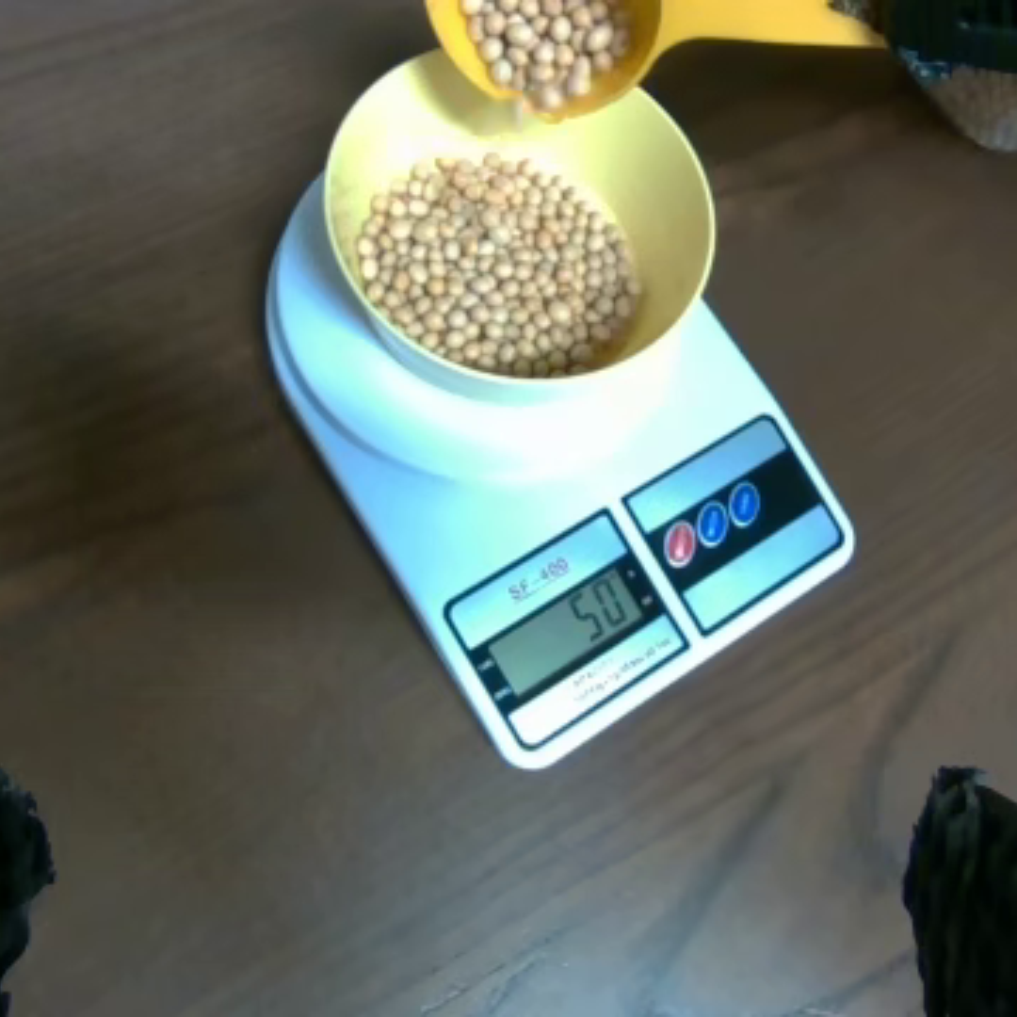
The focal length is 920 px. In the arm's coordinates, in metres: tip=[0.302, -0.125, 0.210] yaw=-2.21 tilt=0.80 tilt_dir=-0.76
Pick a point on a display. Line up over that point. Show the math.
Display: at (594, 611)
Spot straight below the gripper: (402, 828)
Offset right in the picture ≈ 0.060 m
Offset up in the picture ≈ 0.070 m
Picture right, in the arm's axes = (cos(yaw), sin(yaw)) = (cos(-2.21), sin(-2.21)) = (-0.597, -0.803)
Picture up, in the arm's axes = (-sin(yaw), cos(yaw)) = (0.803, -0.597)
Move = offset right × picture right + offset up × picture up = 0.060 × (-0.597, -0.803) + 0.070 × (0.803, -0.597) = (0.020, -0.090) m
Target = tip + move = (0.302, -0.125) + (0.020, -0.090) = (0.322, -0.215) m
Length of the move = √(0.020² + (-0.090)²) = 0.092 m
Lined up to begin with (within 0.02 m)? 0.092 ≥ 0.02, so no
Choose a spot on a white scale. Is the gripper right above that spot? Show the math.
White scale: at (594, 546)
Spot straight below the gripper: (402, 828)
Offset right in the picture ≈ 0.061 m
Offset up in the picture ≈ 0.091 m
Picture right, in the arm's axes = (cos(yaw), sin(yaw)) = (cos(-2.21), sin(-2.21)) = (-0.597, -0.803)
Picture up, in the arm's axes = (-sin(yaw), cos(yaw)) = (0.803, -0.597)
Move = offset right × picture right + offset up × picture up = 0.061 × (-0.597, -0.803) + 0.091 × (0.803, -0.597) = (0.037, -0.103) m
Target = tip + move = (0.302, -0.125) + (0.037, -0.103) = (0.339, -0.228) m
Length of the move = √(0.037² + (-0.103)²) = 0.109 m
Lined up (within 0.02 m)? 0.109 ≥ 0.02, so no
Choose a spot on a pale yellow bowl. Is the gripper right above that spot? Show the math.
Pale yellow bowl: at (425, 117)
Spot straight below the gripper: (402, 828)
Offset right in the picture ≈ -0.003 m
Offset up in the picture ≈ 0.219 m
Picture right, in the arm's axes = (cos(yaw), sin(yaw)) = (cos(-2.21), sin(-2.21)) = (-0.597, -0.803)
Picture up, in the arm's axes = (-sin(yaw), cos(yaw)) = (0.803, -0.597)
Move = offset right × picture right + offset up × picture up = -0.003 × (-0.597, -0.803) + 0.219 × (0.803, -0.597) = (0.178, -0.128) m
Target = tip + move = (0.302, -0.125) + (0.178, -0.128) = (0.480, -0.253) m
Length of the move = √(0.178² + (-0.128)²) = 0.219 m
Lined up (within 0.02 m)? 0.219 ≥ 0.02, so no
